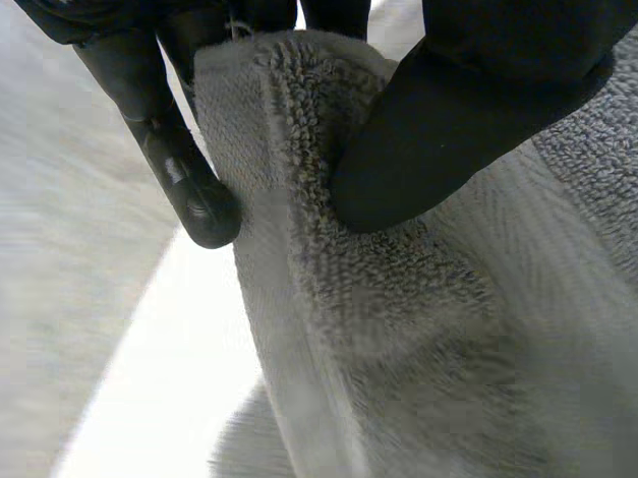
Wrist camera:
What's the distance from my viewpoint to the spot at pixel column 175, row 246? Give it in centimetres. about 60.0 cm
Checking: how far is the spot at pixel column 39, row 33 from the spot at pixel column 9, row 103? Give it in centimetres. about 11.0 cm
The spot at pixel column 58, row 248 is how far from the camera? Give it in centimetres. about 52.1 cm
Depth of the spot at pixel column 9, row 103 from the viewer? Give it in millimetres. about 507 mm
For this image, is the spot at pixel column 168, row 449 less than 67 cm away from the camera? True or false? true
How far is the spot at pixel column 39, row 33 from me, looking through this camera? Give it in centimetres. about 53.7 cm
